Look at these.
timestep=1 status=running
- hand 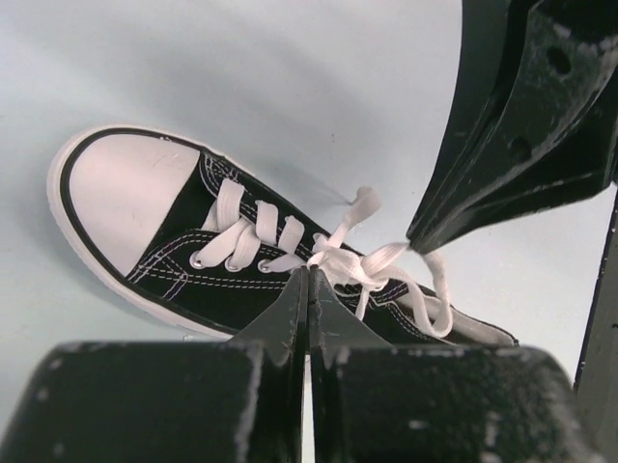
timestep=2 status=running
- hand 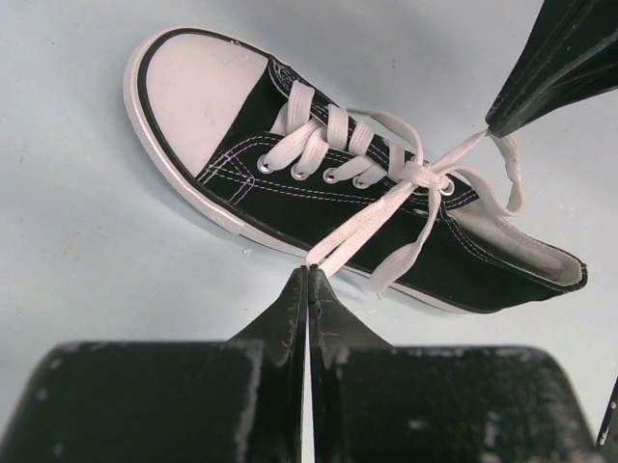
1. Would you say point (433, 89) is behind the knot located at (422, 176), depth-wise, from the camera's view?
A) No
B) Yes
B
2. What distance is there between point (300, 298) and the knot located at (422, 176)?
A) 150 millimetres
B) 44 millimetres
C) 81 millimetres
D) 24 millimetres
C
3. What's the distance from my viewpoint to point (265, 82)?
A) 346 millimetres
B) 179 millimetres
B
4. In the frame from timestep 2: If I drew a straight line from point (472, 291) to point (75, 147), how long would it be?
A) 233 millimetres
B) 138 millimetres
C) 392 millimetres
A
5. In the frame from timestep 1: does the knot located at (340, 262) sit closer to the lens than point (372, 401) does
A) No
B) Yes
A
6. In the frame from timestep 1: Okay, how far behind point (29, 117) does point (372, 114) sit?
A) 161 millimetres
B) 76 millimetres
B
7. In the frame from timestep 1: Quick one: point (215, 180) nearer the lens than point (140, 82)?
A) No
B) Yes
B
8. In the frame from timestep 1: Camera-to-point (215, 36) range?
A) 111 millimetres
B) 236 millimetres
B
